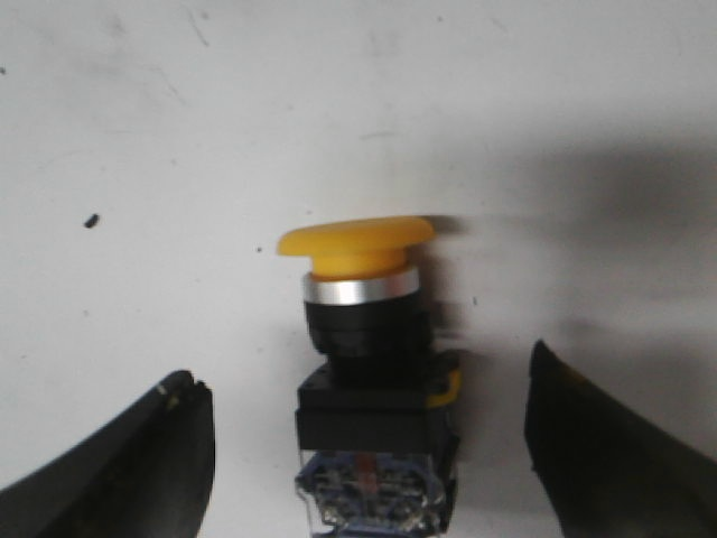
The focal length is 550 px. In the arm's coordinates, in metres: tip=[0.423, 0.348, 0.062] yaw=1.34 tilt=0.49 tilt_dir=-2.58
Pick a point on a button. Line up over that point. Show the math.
Button: pixel (371, 370)
Spot straight below the gripper: (387, 392)
Gap right in the image ≈ -0.005 m
Gap up in the image ≈ 0.004 m
Image right, in the arm's axes = (cos(yaw), sin(yaw)) = (cos(1.34), sin(1.34)) = (0.229, 0.973)
Image up, in the arm's axes = (-sin(yaw), cos(yaw)) = (-0.973, 0.229)
Move = gap right × image right + gap up × image up = -0.005 × (0.229, 0.973) + 0.004 × (-0.973, 0.229) = (-0.005, -0.004) m
Goal = tip + move = (0.423, 0.348) + (-0.005, -0.004) = (0.418, 0.344) m
Length of the move = √((-0.005)² + (-0.004)²) = 0.006 m
Already lined up (within 0.02 m)? 0.006 < 0.02, so yes
